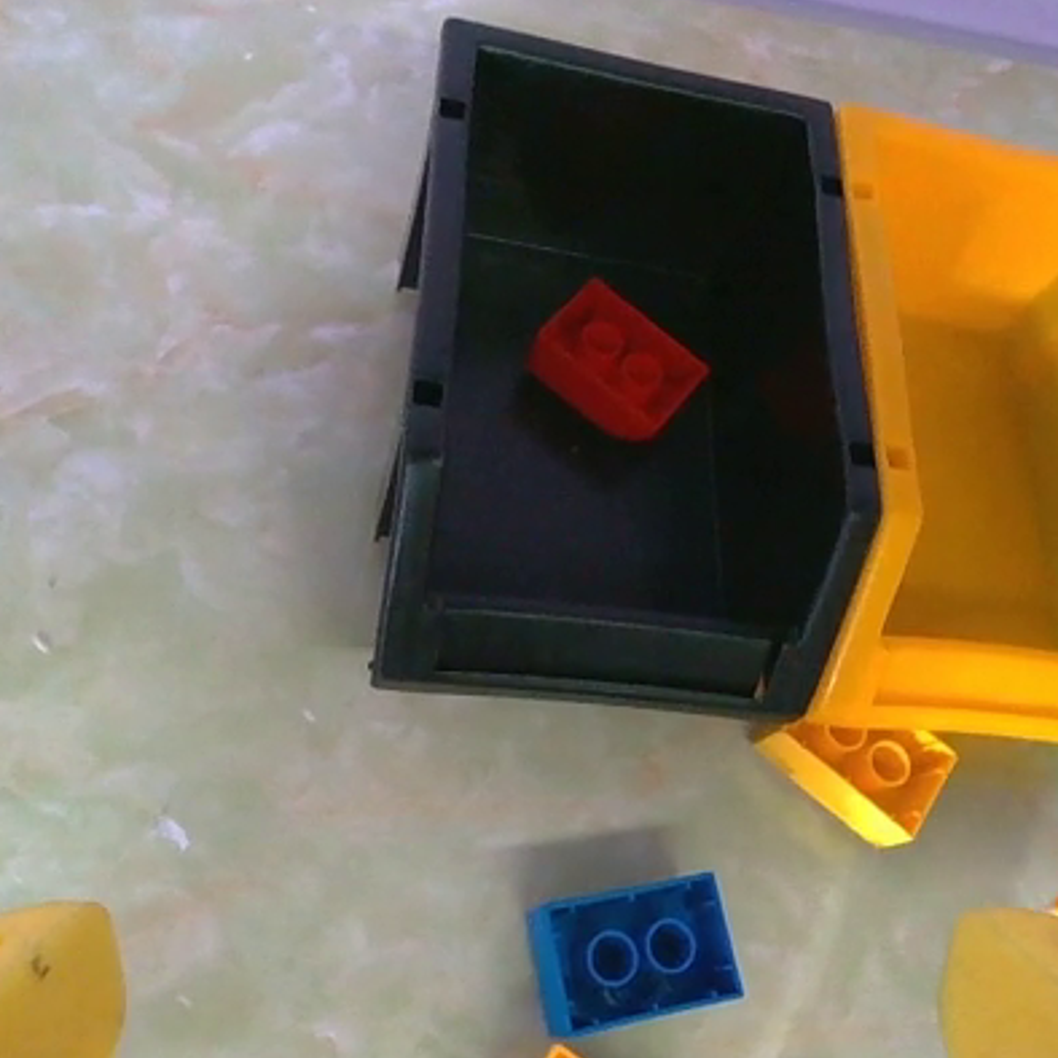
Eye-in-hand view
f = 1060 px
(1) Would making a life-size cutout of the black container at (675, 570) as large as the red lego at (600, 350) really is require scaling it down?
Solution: yes
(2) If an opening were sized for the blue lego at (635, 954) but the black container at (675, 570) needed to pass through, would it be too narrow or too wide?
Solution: too narrow
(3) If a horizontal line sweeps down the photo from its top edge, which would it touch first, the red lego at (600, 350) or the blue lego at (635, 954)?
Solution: the red lego
